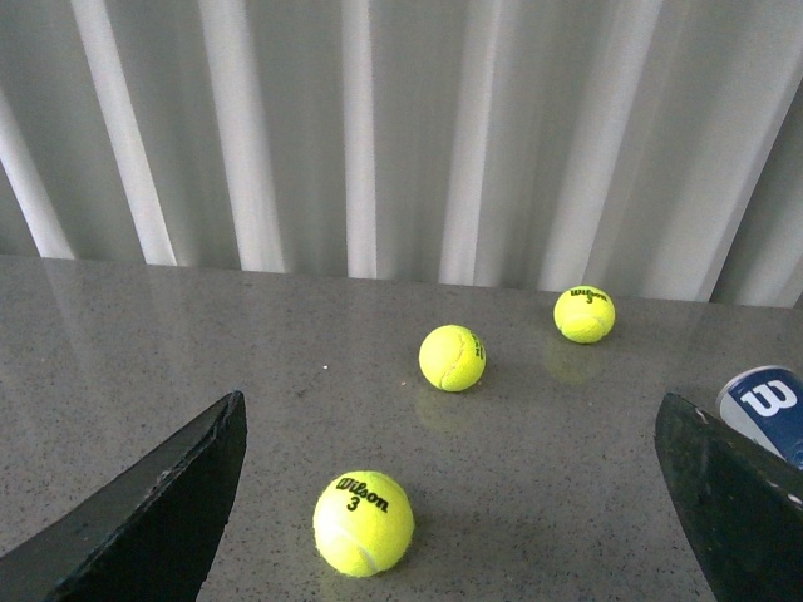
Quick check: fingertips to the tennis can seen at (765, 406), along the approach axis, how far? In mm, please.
224

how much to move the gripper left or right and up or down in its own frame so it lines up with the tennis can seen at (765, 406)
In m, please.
right: 0.282; down: 0.196

